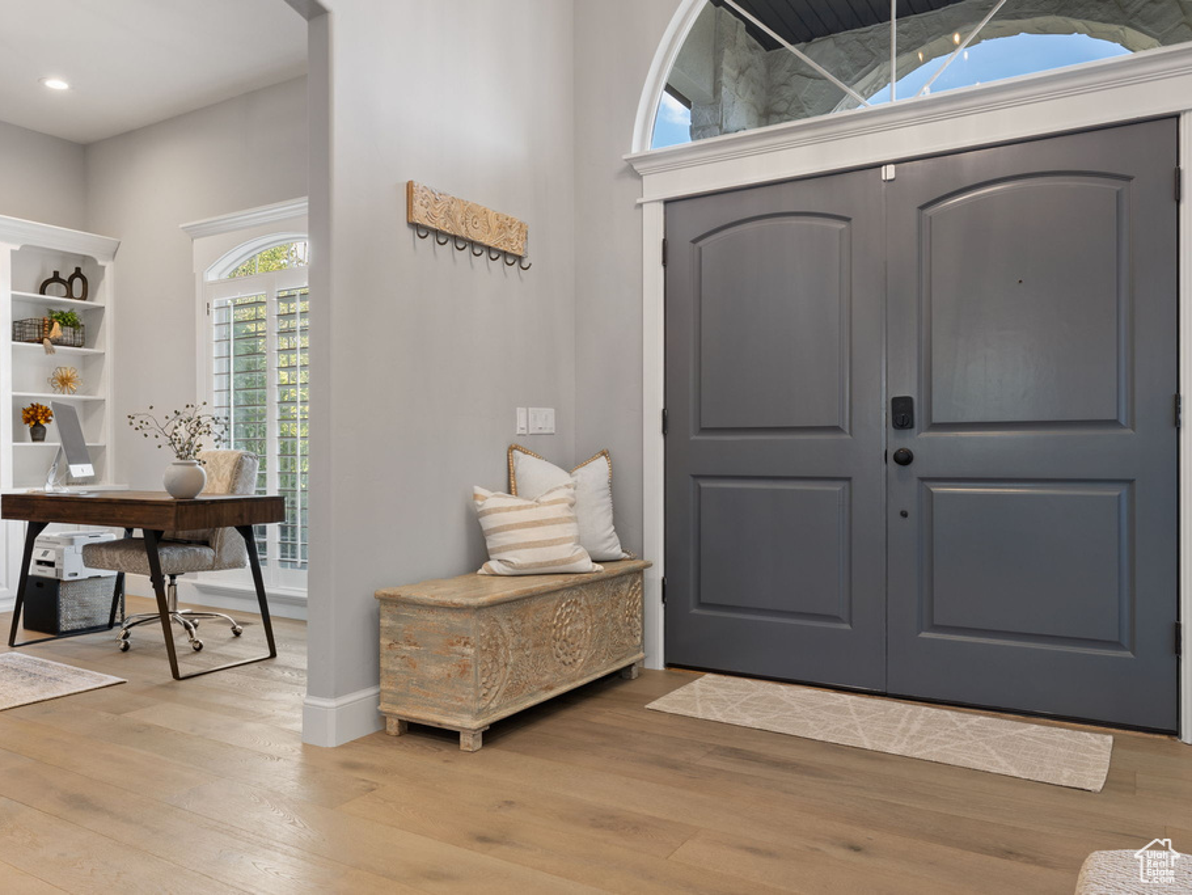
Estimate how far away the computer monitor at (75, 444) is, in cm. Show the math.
Opposite edges: (61, 402), (83, 478)
True size ~ 40.2 cm
Size in pixels = sqrt((83 - 61)**2 + (478 - 402)**2) = 79 px
Focal length ~ 890 px
Depth = focal length * true size / size in pixels = 890 * 40.2 / 79 = 452.9 cm
